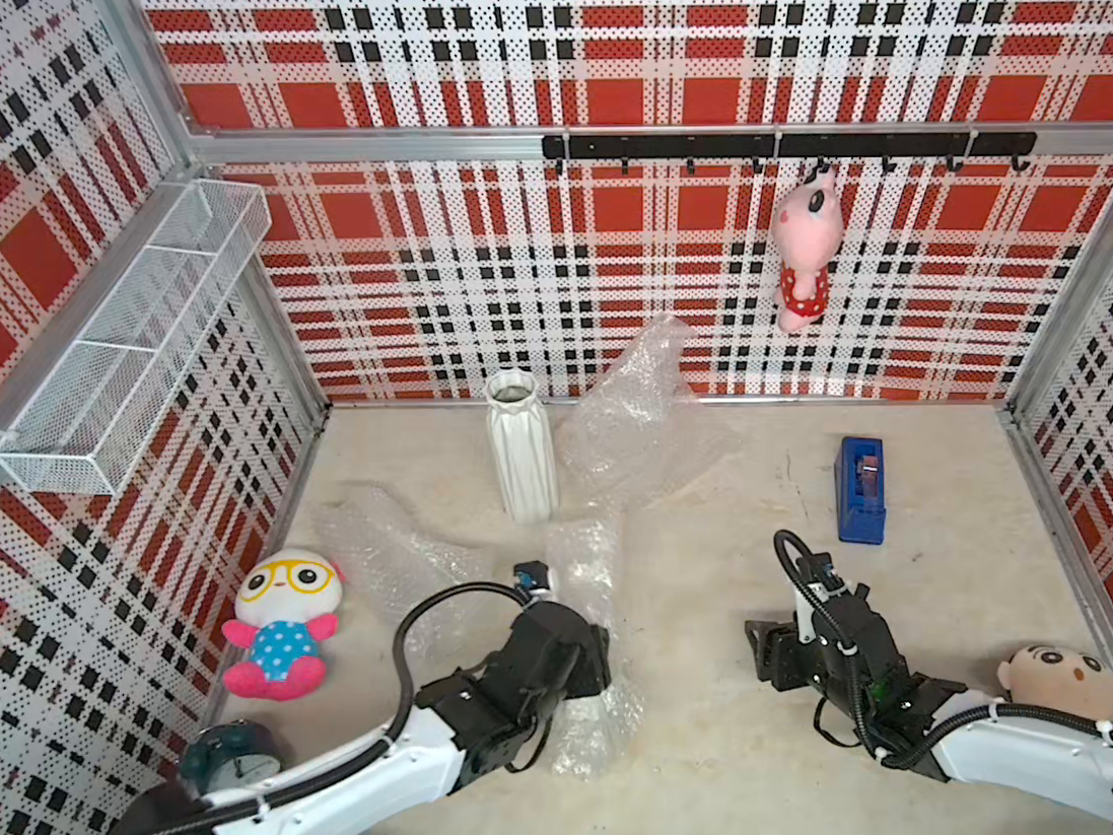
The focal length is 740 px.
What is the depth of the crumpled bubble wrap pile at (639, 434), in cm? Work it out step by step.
Actual size ≈ 22.9 cm
Edges: (604, 372), (674, 495)
Size in the image = √((674 − 604)² + (495 − 372)²) = 142 px
Depth = focal length × actual size / size in the image = 740 × 22.9 / 142 = 119.3 cm
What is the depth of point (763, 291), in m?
1.129
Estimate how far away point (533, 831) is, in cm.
82.9
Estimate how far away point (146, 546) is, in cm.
85.4
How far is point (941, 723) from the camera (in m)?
0.615
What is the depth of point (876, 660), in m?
0.676
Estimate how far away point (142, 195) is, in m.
0.855
